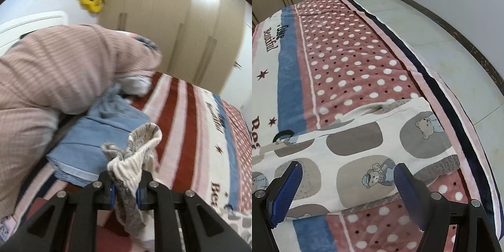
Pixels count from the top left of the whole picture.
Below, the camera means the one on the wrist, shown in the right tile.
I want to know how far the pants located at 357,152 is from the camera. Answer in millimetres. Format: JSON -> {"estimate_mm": 279}
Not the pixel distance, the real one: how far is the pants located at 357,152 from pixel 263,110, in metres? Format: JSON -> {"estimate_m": 0.304}
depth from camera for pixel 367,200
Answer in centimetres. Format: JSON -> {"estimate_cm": 24.6}
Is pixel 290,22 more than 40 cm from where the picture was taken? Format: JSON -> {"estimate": true}
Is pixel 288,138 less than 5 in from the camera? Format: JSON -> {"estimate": false}
